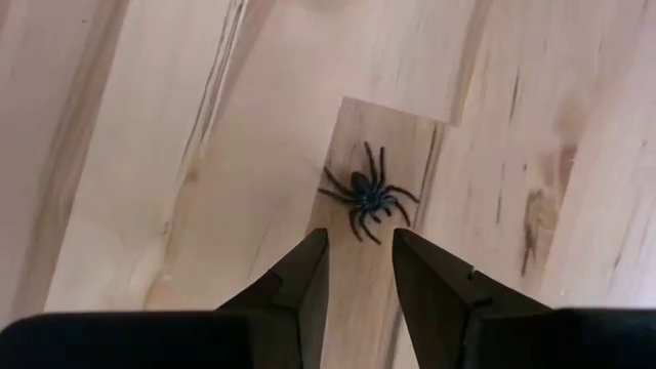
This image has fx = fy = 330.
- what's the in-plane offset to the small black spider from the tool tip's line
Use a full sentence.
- To aim the arm at the small black spider, jog it 0.002 m to the right and 0.010 m up.
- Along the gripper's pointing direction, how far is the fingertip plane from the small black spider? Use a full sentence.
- The approach-axis offset between the TCP and the small black spider is 0.015 m.
